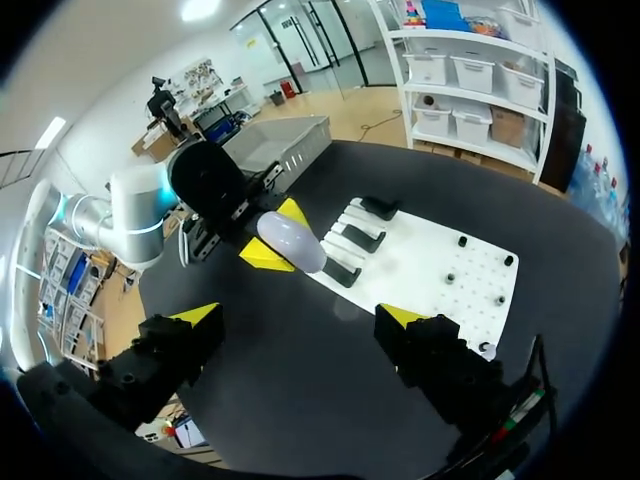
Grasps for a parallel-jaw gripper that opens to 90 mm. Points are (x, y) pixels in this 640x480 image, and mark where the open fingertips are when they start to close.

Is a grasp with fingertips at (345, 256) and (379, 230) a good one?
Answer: Yes

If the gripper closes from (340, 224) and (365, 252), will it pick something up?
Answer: No

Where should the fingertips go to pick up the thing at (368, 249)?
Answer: [[357, 254], [371, 232]]

